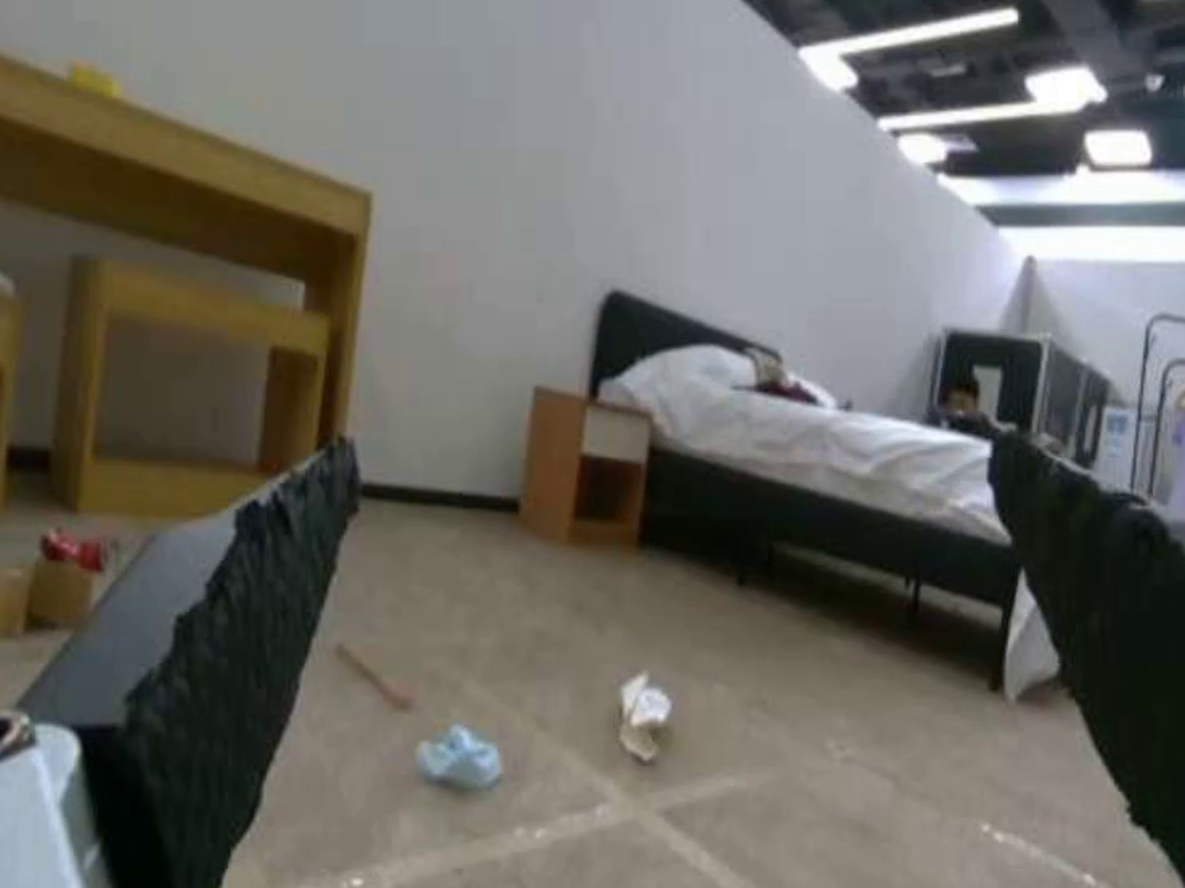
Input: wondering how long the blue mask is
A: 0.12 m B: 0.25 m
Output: A: 0.12 m
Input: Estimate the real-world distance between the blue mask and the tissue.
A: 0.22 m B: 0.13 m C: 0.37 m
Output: C: 0.37 m
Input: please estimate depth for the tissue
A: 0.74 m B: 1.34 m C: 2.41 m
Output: B: 1.34 m
